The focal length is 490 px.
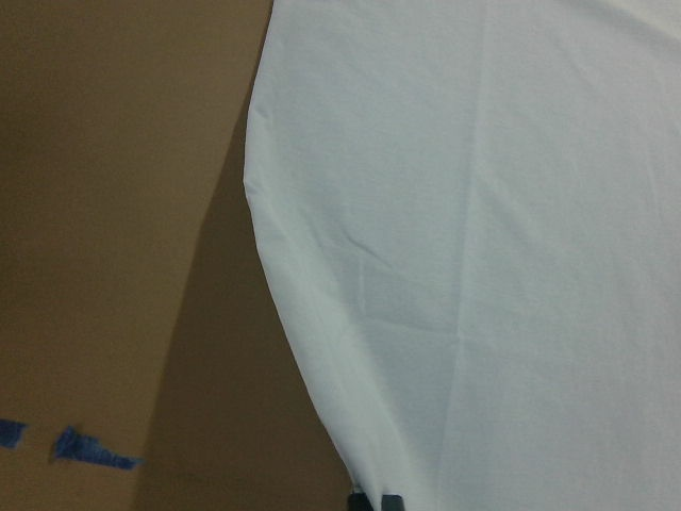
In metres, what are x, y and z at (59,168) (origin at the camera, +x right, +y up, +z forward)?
(-0.132, 0.042, 0.232)

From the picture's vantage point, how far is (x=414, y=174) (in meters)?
0.29

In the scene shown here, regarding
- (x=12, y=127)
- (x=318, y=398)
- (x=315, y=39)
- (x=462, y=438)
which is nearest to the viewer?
(x=318, y=398)

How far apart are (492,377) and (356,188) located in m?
0.13

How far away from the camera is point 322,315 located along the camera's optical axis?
24.5 centimetres

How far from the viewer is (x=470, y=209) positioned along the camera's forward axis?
0.976 ft

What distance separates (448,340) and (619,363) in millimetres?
119

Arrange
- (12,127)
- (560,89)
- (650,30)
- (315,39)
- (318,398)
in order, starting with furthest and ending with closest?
(650,30)
(560,89)
(315,39)
(12,127)
(318,398)

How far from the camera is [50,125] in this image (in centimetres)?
23.5

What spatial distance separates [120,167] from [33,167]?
3.7cm

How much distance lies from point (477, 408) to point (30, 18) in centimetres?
30.5

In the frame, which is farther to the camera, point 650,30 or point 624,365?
point 650,30

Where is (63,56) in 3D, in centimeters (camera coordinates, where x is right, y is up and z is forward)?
(-13.8, 10.0, 24.5)

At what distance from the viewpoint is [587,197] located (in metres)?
0.33

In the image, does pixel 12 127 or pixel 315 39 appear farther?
pixel 315 39

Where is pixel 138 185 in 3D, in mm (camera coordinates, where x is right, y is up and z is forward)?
(-98, 35, 241)

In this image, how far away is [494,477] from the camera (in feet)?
0.86

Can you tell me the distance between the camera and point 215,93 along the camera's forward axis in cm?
26.5

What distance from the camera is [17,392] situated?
0.675 ft

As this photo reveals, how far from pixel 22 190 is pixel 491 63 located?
284 millimetres

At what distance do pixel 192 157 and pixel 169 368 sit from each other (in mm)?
106

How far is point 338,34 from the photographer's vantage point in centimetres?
29.7

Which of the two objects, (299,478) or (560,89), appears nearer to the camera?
(299,478)
